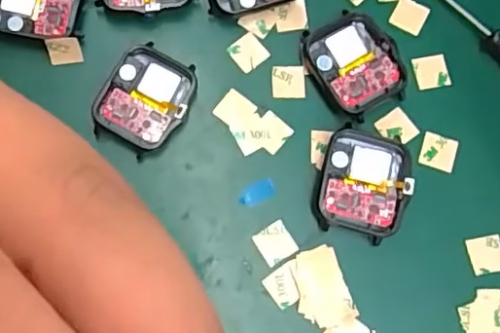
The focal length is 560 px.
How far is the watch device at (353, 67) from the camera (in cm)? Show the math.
Endpoints: (309, 31), (361, 122)
Actual span ≈ 4.9 cm
Span in pixels = √((361 - 309)² + (122 - 31)²) = 105 px
Distance = focal length × actual span / span in pixels = 560 × 4.9 / 105 = 26.1 cm
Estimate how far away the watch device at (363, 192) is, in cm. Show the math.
Endpoints: (356, 128), (325, 231)
Actual span ≈ 4.7 cm
Span in pixels = √((356 - 325)² + (231 - 128)²) = 108 px
Distance = focal length × actual span / span in pixels = 560 × 4.7 / 108 = 24.4 cm
